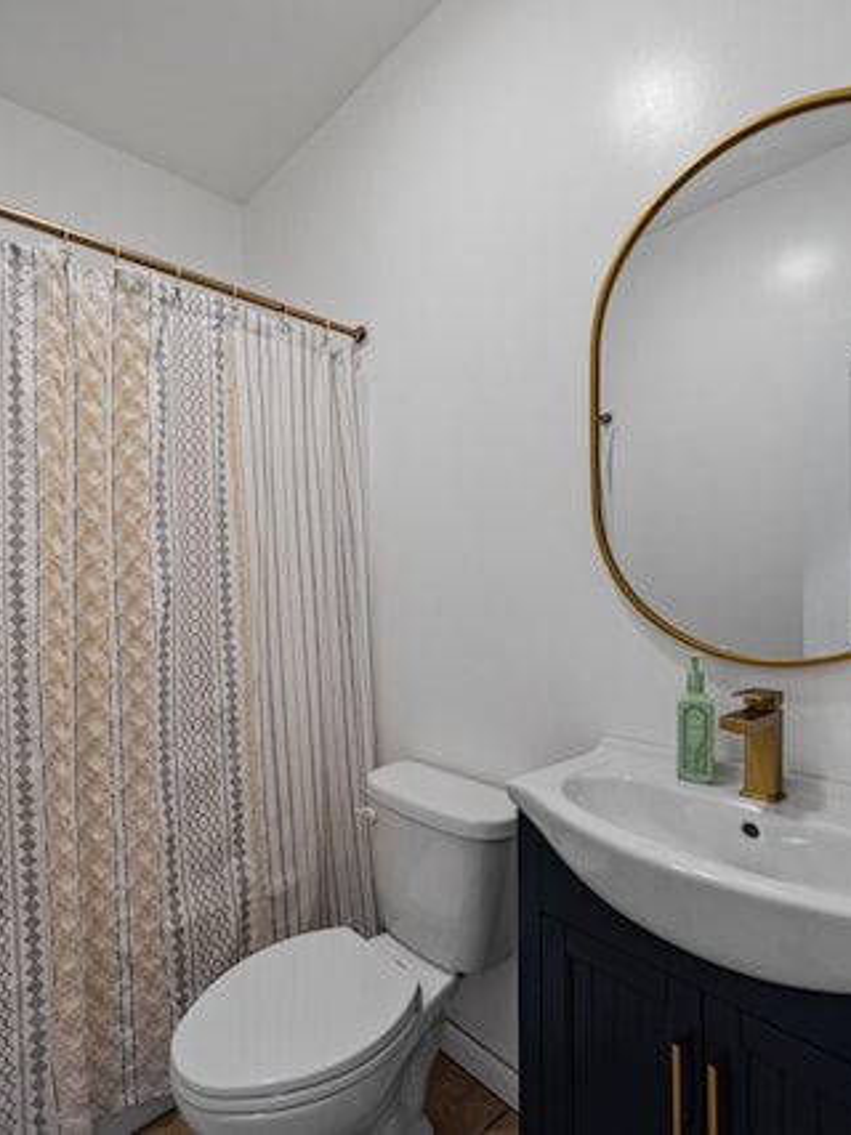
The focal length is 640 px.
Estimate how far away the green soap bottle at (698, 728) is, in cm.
102.4
